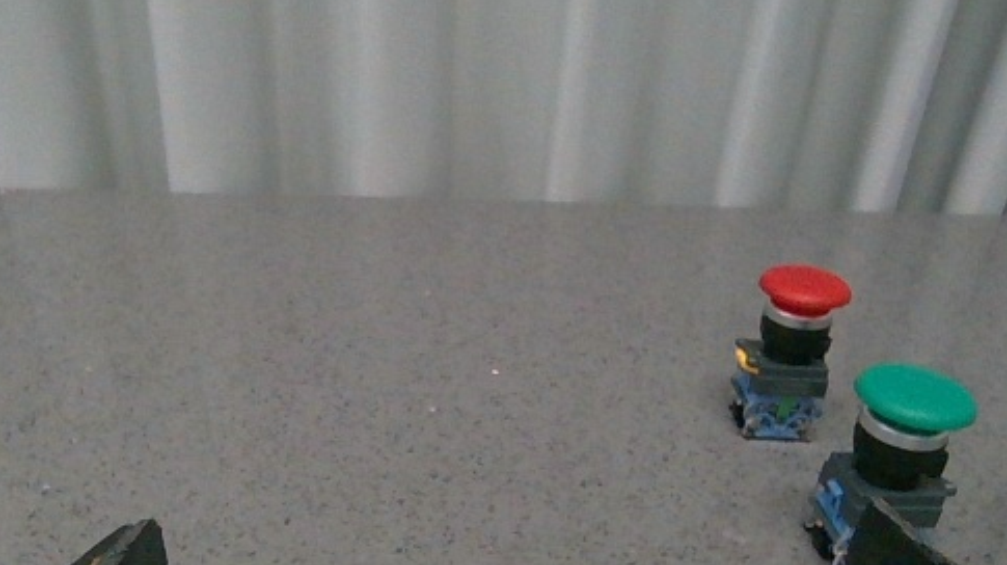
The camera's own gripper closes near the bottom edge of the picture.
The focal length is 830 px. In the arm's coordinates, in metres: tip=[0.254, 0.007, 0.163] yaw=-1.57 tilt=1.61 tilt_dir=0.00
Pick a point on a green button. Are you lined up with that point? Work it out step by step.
Green button: pixel (900, 453)
Spot straight below the gripper: below the image
Gap right in the image ≈ 0.157 m
Gap up in the image ≈ 0.152 m
Image right, in the arm's axes = (cos(yaw), sin(yaw)) = (cos(-1.57), sin(-1.57)) = (0.001, -1.000)
Image up, in the arm's axes = (-sin(yaw), cos(yaw)) = (1.000, 0.001)
Move = gap right × image right + gap up × image up = 0.157 × (0.001, -1.000) + 0.152 × (1.000, 0.001) = (0.152, -0.157) m
Target = tip + move = (0.254, 0.007) + (0.152, -0.157) = (0.406, -0.150) m
Distance to move = √(0.152² + (-0.157)²) = 0.219 m
Lined up (within 0.02 m)? 0.219 ≥ 0.02, so no
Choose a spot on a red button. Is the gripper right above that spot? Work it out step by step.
Red button: pixel (790, 352)
Spot straight below the gripper: below the image
Gap right in the image ≈ 0.158 m
Gap up in the image ≈ 0.245 m
Image right, in the arm's axes = (cos(yaw), sin(yaw)) = (cos(-1.57), sin(-1.57)) = (0.001, -1.000)
Image up, in the arm's axes = (-sin(yaw), cos(yaw)) = (1.000, 0.001)
Move = gap right × image right + gap up × image up = 0.158 × (0.001, -1.000) + 0.245 × (1.000, 0.001) = (0.245, -0.158) m
Target = tip + move = (0.254, 0.007) + (0.245, -0.158) = (0.499, -0.151) m
Distance to move = √(0.245² + (-0.158)²) = 0.292 m
Lined up (within 0.02 m)? 0.292 ≥ 0.02, so no
